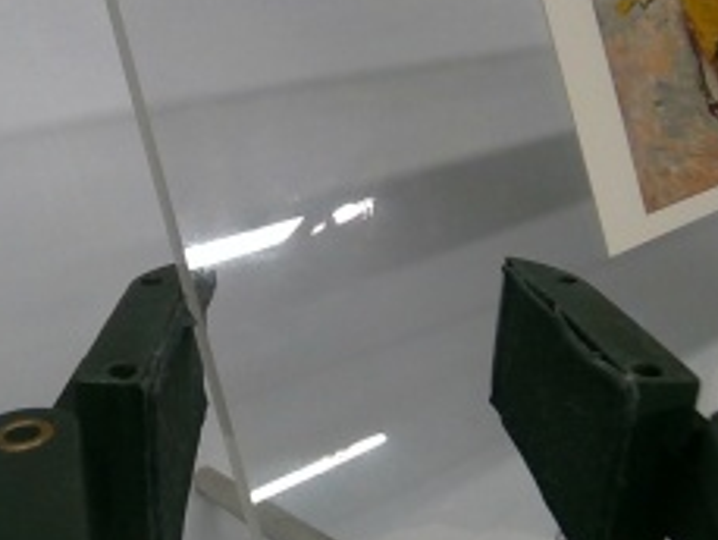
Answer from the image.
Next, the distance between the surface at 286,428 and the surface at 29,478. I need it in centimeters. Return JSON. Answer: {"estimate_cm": 11.2}
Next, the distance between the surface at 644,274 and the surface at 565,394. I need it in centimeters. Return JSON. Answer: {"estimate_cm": 17.4}
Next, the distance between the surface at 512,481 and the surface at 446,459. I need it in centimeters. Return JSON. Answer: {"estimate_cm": 1.8}
